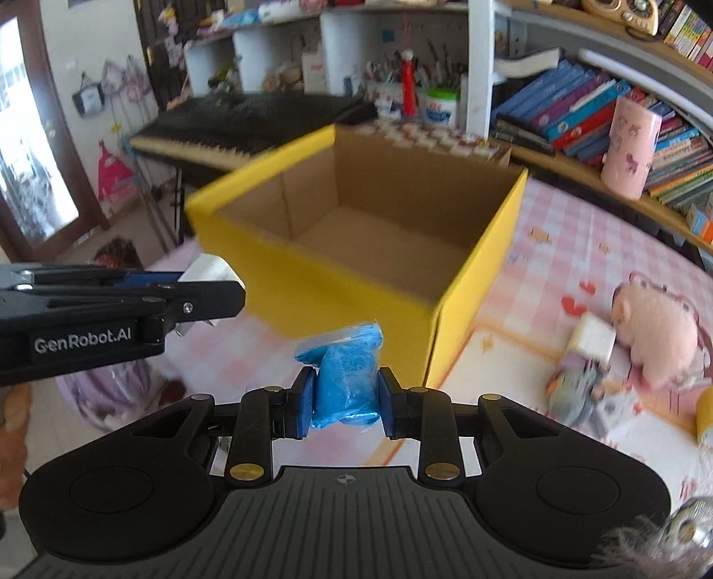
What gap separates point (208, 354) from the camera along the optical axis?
11.48 inches

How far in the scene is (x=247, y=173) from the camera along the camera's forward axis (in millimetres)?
303

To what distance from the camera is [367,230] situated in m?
0.405

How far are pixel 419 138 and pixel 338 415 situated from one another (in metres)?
0.524

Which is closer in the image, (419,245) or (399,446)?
(399,446)

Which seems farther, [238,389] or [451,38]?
[451,38]

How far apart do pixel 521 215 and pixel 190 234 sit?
4.093 feet

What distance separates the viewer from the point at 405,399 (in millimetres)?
97

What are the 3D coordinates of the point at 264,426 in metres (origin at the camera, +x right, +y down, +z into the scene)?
(-0.019, 0.031, 0.074)

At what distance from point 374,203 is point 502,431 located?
0.380 meters

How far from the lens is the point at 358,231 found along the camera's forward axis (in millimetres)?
404

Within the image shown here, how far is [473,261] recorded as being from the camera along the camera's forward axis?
184mm

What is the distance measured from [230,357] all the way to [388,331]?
0.542ft

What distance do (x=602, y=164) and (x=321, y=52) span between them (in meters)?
0.742

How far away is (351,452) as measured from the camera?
0.223 metres

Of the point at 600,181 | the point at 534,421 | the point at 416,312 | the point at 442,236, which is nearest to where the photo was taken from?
the point at 534,421

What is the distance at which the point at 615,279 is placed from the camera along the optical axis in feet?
1.047

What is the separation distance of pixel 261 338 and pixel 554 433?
0.888 ft

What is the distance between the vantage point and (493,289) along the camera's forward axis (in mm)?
323

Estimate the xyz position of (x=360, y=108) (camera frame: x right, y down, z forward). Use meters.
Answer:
(0.036, -0.404, 0.640)

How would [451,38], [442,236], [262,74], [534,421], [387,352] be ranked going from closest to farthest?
[534,421], [387,352], [442,236], [451,38], [262,74]

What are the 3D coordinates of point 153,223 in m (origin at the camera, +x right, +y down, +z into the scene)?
(-0.702, -0.266, 1.061)

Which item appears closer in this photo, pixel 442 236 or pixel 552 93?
pixel 442 236
